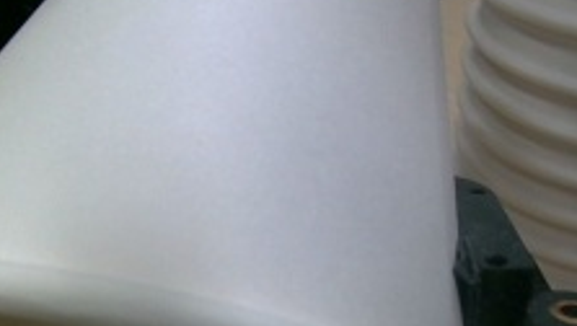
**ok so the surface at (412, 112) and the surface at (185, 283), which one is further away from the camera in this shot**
The surface at (412, 112).

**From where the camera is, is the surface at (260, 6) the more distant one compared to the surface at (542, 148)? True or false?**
False.

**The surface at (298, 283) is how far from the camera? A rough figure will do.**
6 centimetres.

